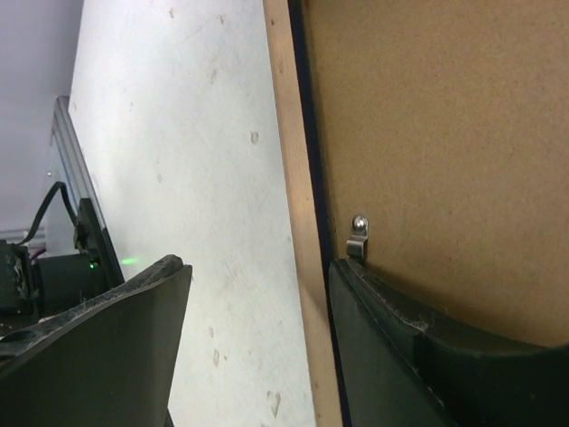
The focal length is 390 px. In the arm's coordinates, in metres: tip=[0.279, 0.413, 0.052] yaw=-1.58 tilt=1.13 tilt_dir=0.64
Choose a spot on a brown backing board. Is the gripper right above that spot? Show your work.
Brown backing board: pixel (482, 97)
Going straight down, the gripper lands at: (302, 258)
Gap right in the picture ≈ 0.067 m
Gap up in the picture ≈ 0.055 m
Picture right, in the arm's axes = (cos(yaw), sin(yaw)) = (cos(-1.58), sin(-1.58)) = (-0.009, -1.000)
Picture up, in the arm's axes = (-sin(yaw), cos(yaw)) = (1.000, -0.009)
Move = gap right · picture right + gap up · picture up = 0.067 · (-0.009, -1.000) + 0.055 · (1.000, -0.009) = (0.054, -0.067) m
Target = tip + move = (0.279, 0.413) + (0.054, -0.067) = (0.333, 0.346) m
Distance to move = √(0.054² + (-0.067)²) = 0.086 m
Lined up (within 0.02 m)? 0.086 ≥ 0.02, so no
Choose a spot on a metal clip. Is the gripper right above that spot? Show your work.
Metal clip: pixel (359, 225)
Going straight down, the gripper lands at: (302, 258)
Gap right in the picture ≈ 0.024 m
Gap up in the picture ≈ 0.014 m
Picture right, in the arm's axes = (cos(yaw), sin(yaw)) = (cos(-1.58), sin(-1.58)) = (-0.009, -1.000)
Picture up, in the arm's axes = (-sin(yaw), cos(yaw)) = (1.000, -0.009)
Move = gap right · picture right + gap up · picture up = 0.024 · (-0.009, -1.000) + 0.014 · (1.000, -0.009) = (0.014, -0.024) m
Target = tip + move = (0.279, 0.413) + (0.014, -0.024) = (0.293, 0.389) m
Distance to move = √(0.014² + (-0.024)²) = 0.028 m
Lined up (within 0.02 m)? 0.028 ≥ 0.02, so no
